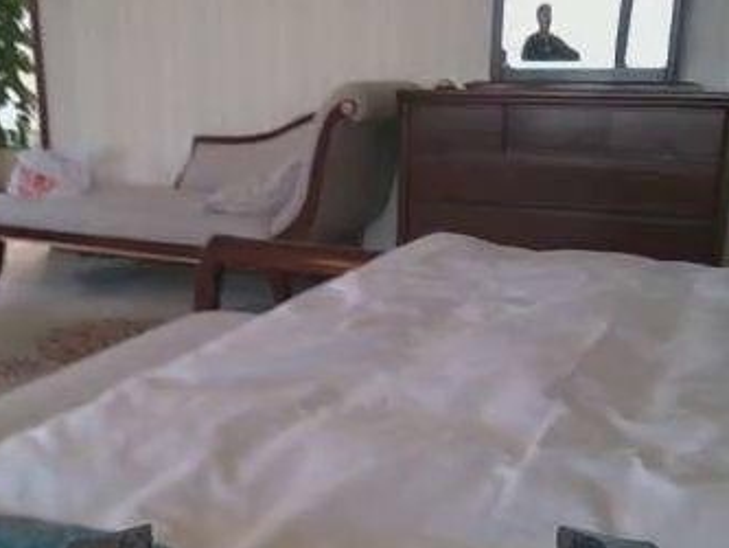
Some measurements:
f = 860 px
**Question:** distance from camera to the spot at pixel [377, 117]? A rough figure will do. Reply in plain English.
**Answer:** Around 3.2 metres.

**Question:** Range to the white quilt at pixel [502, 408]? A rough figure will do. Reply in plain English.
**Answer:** I'd say 0.9 metres.

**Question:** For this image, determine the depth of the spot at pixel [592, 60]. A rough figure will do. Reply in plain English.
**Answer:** Roughly 3.4 metres.

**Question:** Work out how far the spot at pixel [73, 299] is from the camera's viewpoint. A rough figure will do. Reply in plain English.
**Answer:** Depth: 3.6 metres.

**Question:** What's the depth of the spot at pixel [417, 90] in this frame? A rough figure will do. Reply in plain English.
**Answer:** Estimated at 3.2 metres.

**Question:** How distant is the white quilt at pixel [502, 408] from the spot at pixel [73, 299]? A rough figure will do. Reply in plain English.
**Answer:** Just about 3.1 metres.

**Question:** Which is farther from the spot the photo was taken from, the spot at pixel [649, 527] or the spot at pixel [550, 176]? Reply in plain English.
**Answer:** The spot at pixel [550, 176] lies farther out.

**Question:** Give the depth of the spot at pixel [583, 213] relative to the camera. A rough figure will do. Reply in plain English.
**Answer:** Depth: 3.1 metres.

